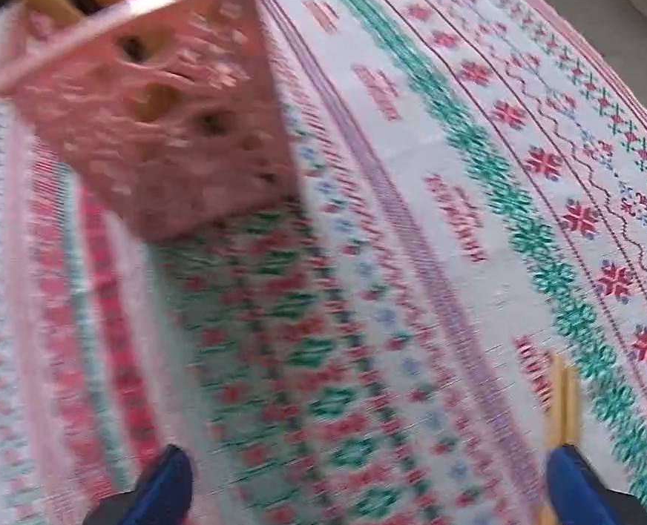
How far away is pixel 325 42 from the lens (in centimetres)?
20.3

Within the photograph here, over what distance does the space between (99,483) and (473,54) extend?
236mm

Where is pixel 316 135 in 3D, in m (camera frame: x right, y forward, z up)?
(-0.003, 0.179, 0.051)

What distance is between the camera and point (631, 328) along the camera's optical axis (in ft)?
0.444

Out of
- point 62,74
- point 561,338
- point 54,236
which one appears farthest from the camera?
point 54,236

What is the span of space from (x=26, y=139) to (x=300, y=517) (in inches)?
9.02

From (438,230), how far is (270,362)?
0.238 feet

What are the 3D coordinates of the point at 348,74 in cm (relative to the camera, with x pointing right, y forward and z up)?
(0.9, 19.2, 8.4)

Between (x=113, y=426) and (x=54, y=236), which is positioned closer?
(x=113, y=426)

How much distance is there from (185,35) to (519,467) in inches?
5.91

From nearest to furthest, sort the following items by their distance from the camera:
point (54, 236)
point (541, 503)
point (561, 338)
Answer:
point (541, 503) < point (561, 338) < point (54, 236)

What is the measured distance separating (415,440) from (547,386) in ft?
0.153

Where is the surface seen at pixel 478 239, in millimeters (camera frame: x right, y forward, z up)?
(54, 154, 9)

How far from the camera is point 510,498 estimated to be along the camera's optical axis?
0.118 meters

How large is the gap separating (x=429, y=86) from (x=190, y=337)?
0.460ft

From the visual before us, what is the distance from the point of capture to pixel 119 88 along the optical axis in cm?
9.8

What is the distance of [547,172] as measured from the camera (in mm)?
163

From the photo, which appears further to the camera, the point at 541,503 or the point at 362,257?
the point at 362,257

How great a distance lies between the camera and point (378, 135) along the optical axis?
17.6 cm

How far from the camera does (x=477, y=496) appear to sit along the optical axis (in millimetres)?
120

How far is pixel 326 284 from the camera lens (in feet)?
0.501

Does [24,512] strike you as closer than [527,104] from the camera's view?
Yes

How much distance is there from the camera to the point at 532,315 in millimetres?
141
